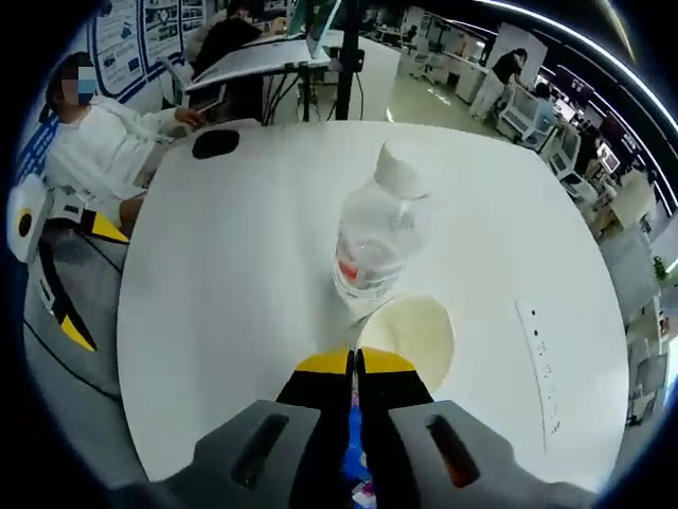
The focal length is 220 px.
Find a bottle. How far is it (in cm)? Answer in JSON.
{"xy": [385, 214], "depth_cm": 12.5}
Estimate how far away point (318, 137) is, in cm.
38.8
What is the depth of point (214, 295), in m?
0.219
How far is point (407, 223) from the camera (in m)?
0.126
